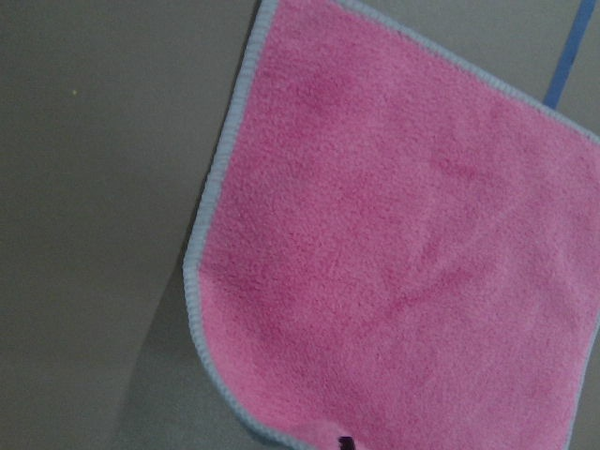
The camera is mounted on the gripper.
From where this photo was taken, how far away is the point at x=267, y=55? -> Estimated at 18.5 centimetres.
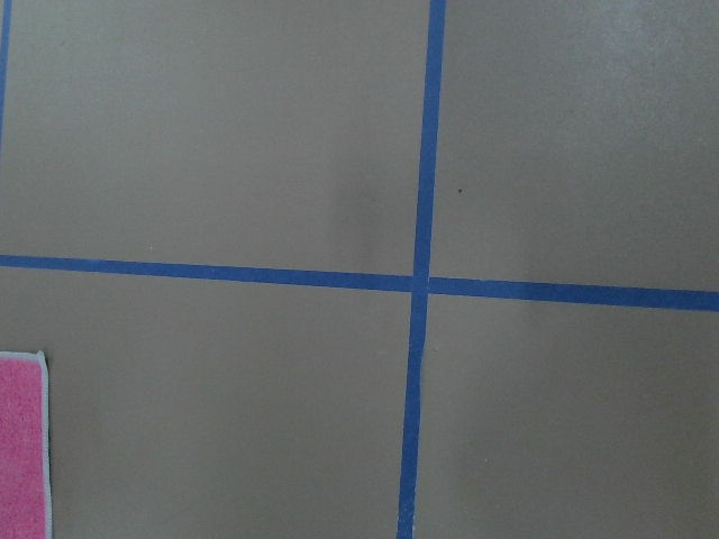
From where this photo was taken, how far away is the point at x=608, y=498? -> Estimated at 27.5 centimetres.
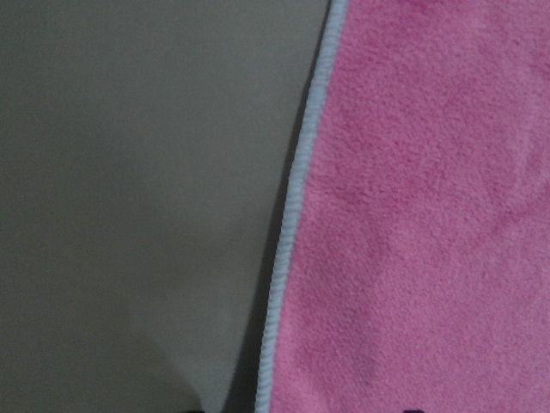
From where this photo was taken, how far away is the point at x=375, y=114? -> Estimated at 16.0 centimetres.
